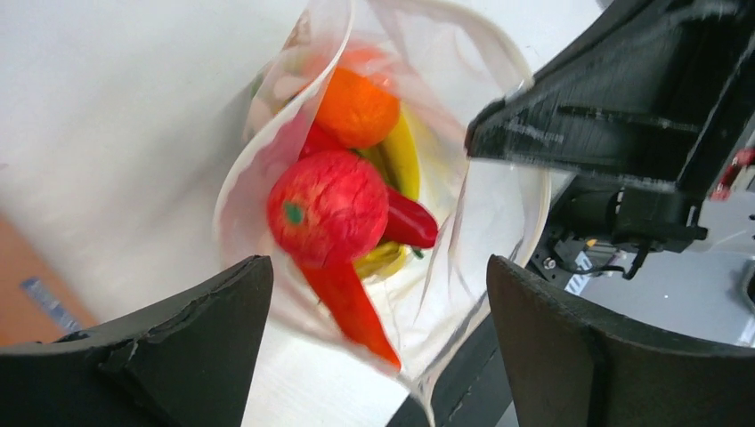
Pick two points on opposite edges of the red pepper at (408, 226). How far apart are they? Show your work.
Physical size ≈ 2.9 cm
Opposite edges: (403, 243), (416, 202)
Size in pixels = √((416 - 403)² + (243 - 202)²) = 43 px
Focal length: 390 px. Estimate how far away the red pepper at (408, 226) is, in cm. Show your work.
Depth = focal length · physical size / size in pixels = 390 · 2.9 / 43 = 26.3 cm
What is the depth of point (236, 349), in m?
0.112
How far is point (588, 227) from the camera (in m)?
0.467
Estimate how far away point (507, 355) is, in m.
0.123
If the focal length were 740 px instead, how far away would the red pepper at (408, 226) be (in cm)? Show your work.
Depth = focal length · physical size / size in pixels = 740 · 2.9 / 43 = 49.9 cm
